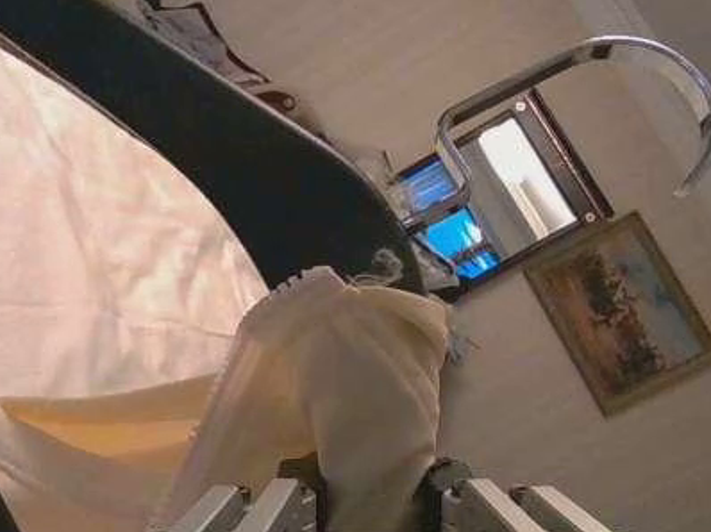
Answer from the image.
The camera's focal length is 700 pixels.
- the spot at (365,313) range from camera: 0.16 metres
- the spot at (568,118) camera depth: 3.63 metres
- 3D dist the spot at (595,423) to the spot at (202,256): 2.74 metres
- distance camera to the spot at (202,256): 1.23 metres
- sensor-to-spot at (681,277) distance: 3.45 metres
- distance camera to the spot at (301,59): 3.90 metres
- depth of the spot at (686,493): 3.31 metres
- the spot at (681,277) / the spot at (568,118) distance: 0.97 metres
